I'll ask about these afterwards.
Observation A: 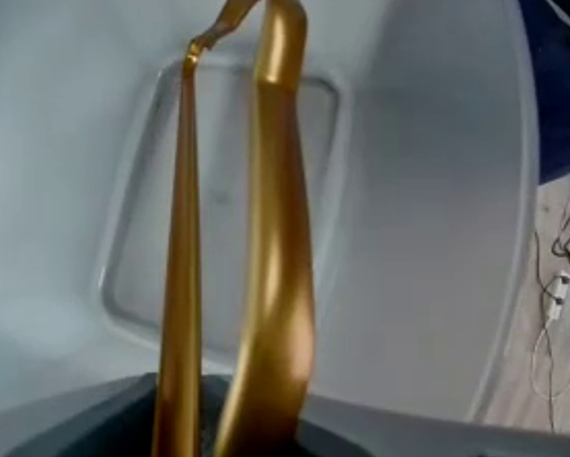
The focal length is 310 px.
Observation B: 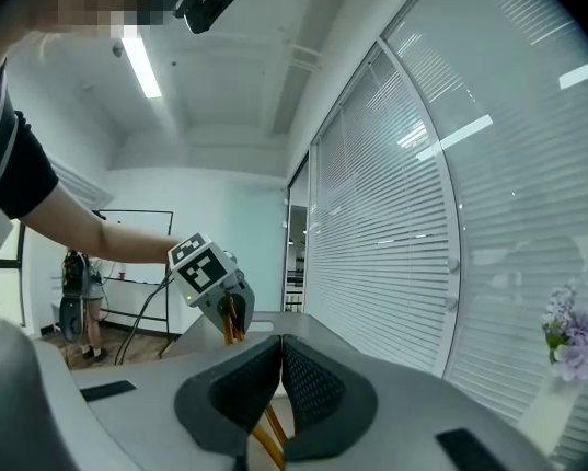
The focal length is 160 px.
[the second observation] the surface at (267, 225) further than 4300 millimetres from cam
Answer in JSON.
{"value": false}
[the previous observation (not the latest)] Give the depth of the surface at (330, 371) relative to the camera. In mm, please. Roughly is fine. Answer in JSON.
{"value_mm": 320}
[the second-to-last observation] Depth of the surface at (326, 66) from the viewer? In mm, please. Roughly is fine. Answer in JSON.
{"value_mm": 342}
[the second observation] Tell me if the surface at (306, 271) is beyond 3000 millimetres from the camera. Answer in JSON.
{"value": false}
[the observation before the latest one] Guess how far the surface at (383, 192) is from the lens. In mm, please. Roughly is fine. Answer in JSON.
{"value_mm": 338}
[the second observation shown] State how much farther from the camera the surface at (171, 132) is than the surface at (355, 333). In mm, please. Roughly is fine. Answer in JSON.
{"value_mm": 1606}
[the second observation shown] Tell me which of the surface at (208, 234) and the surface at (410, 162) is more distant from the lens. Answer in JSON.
{"value": "surface at (208, 234)"}
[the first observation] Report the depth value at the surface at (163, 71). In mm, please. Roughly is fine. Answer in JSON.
{"value_mm": 334}
